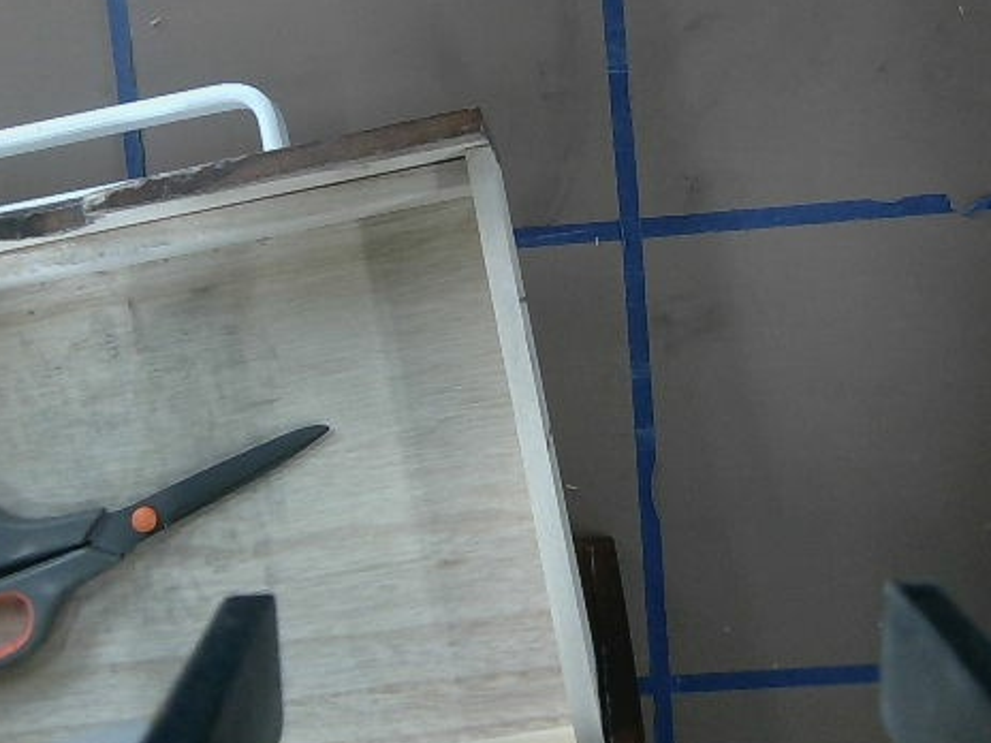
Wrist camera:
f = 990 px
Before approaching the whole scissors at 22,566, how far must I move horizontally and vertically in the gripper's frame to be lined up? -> 7.9in left, 3.5in down
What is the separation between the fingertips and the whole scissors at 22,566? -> about 12.1in
